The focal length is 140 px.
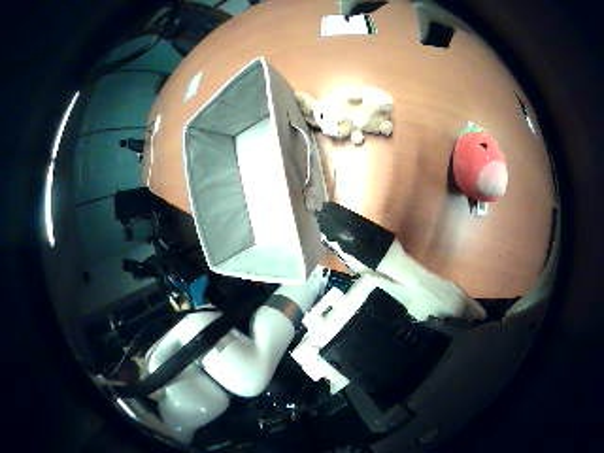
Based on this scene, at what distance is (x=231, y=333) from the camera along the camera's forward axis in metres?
0.19

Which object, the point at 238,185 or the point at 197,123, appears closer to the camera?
the point at 197,123

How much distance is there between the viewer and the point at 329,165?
10.95 inches

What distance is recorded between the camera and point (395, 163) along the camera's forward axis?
0.22 metres

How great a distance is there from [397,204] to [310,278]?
266mm

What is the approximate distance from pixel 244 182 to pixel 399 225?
0.39 m

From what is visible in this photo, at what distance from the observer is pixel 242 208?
375 mm

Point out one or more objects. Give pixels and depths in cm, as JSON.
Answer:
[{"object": "grey fabric container", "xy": [248, 174], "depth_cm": 36.3}, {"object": "cream-coloured plush animal", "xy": [350, 114], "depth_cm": 18.4}]

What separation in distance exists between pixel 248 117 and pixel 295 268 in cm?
34.8

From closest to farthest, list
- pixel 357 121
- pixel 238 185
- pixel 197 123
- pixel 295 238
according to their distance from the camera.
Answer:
pixel 295 238, pixel 357 121, pixel 197 123, pixel 238 185

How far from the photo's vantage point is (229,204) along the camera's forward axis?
33.8cm

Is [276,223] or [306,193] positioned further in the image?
[276,223]

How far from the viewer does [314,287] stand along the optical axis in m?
0.34

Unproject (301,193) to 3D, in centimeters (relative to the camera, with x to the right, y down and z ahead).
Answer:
(0.2, -3.8, 18.4)

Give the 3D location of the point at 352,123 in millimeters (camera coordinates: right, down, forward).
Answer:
(88, -166, 200)

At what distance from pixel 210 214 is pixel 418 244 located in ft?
1.47

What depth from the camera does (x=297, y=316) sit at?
0.26 metres

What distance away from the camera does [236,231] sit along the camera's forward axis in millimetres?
351
